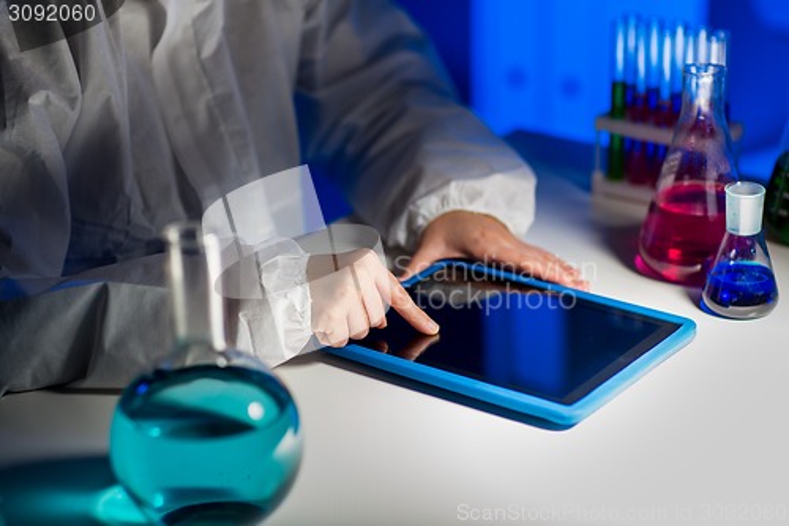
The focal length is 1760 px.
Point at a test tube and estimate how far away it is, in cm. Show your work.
Pixel: (654, 95)
Opposite edges: (652, 184), (654, 19)
Span in the image = sqrt((654 - 652)^2 + (184 - 19)^2) = 165 px
Actual span ≈ 14.6 cm
Depth = focal length * actual span / span in the image = 1760 * 14.6 / 165 = 155.7 cm
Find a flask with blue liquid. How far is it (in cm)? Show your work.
Pixel: (742, 259)
Opposite edges: (739, 318), (747, 182)
Span in the image = sqrt((747 - 739)^2 + (318 - 182)^2) = 136 px
Actual span ≈ 10.5 cm
Depth = focal length * actual span / span in the image = 1760 * 10.5 / 136 = 135.9 cm
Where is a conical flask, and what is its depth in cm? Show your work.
Pixel: (691, 185)
Opposite edges: (673, 281), (714, 65)
Span in the image = sqrt((714 - 673)^2 + (281 - 65)^2) = 220 px
Actual span ≈ 17.7 cm
Depth = focal length * actual span / span in the image = 1760 * 17.7 / 220 = 141.6 cm
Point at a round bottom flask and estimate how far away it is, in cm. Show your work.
Pixel: (205, 414)
Opposite edges: (186, 225), (215, 522)
Span in the image = sqrt((215 - 186)^2 + (522 - 225)^2) = 298 px
Actual span ≈ 18.1 cm
Depth = focal length * actual span / span in the image = 1760 * 18.1 / 298 = 106.9 cm
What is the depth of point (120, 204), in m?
1.461
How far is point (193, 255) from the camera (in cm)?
105.4
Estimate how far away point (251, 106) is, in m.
1.602
